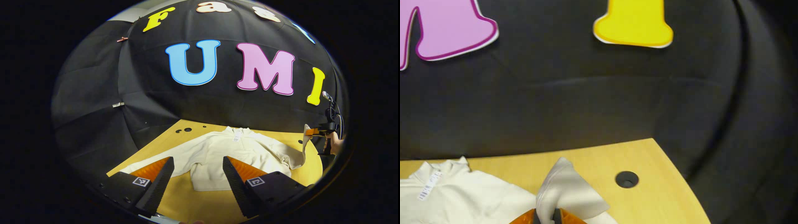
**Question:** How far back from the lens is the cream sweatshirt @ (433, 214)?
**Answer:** 19.0 centimeters

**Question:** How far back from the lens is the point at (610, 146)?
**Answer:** 49.0 centimeters

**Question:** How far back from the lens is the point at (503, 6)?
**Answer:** 20.5 centimeters

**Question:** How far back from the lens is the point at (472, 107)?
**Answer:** 29.4 centimeters

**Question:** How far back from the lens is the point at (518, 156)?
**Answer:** 43.0 centimeters

